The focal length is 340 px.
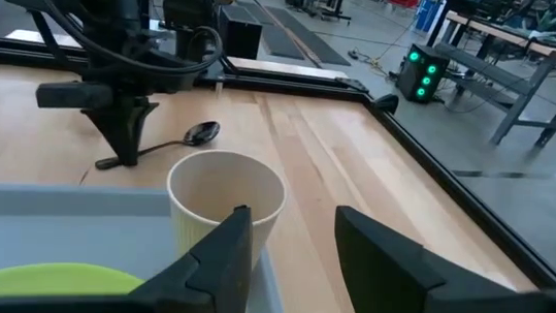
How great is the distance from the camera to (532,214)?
211.2 cm

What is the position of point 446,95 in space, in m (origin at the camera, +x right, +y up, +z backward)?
(1.864, 0.674, -3.788)

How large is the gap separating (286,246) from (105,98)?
0.228m

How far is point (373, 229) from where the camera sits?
0.088 metres

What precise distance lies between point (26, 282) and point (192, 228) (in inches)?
5.21

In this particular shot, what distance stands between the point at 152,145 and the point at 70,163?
0.325ft

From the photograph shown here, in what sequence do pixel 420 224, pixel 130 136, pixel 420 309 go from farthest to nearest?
pixel 420 224 > pixel 130 136 > pixel 420 309

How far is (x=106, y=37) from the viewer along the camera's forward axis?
322 millimetres

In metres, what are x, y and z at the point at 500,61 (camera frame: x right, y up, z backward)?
(2.206, 0.939, -3.395)

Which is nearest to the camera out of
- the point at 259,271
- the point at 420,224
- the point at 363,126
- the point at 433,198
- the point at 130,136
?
the point at 259,271

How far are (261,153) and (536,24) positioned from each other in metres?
3.886

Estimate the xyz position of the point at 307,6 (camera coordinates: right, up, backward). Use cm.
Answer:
(47.1, 237.4, -539.3)

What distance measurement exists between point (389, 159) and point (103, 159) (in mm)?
417

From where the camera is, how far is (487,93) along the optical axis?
132.36 inches

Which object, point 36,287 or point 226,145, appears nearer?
point 36,287

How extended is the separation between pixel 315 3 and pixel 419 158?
17.740 ft

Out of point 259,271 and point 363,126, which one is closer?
point 259,271

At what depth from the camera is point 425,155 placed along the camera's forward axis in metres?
0.553

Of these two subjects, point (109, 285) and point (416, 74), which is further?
point (416, 74)

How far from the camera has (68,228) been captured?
0.962 ft

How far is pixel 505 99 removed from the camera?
326.3cm

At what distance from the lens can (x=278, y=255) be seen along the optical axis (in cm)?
32.5

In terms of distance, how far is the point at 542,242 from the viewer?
189.2 cm
